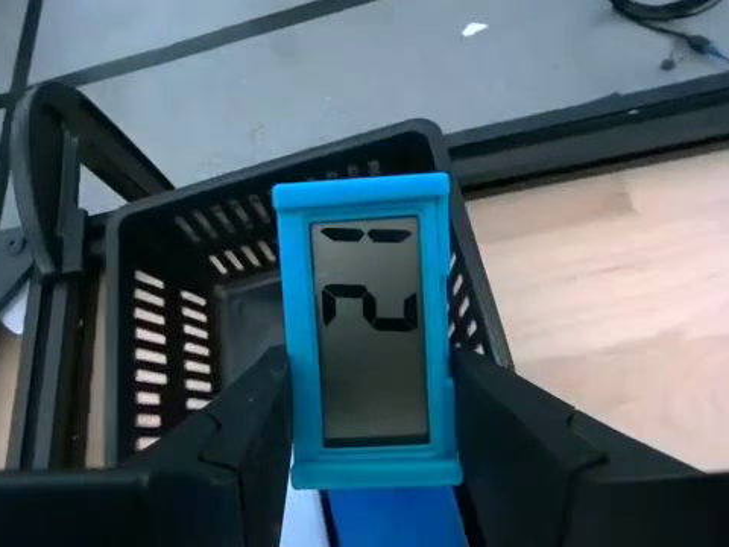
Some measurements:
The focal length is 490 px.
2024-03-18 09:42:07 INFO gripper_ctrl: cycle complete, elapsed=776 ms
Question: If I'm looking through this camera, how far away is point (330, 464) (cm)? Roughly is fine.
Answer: 10

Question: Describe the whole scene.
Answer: A black gripper holds a blue rectangular device with a grey digital display above a black slatted basket. A light wooden surface lies to the right, and a grey surface with dark strips and a black cable is at the top.

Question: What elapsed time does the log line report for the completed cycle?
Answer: The log line reports an elapsed time of 776 ms.

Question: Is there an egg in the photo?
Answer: No, there isn't.

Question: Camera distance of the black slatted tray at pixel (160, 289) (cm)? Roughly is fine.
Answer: 17

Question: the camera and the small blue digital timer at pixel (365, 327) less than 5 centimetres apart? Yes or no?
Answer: no

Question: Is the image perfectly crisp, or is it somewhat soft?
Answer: Somewhat soft

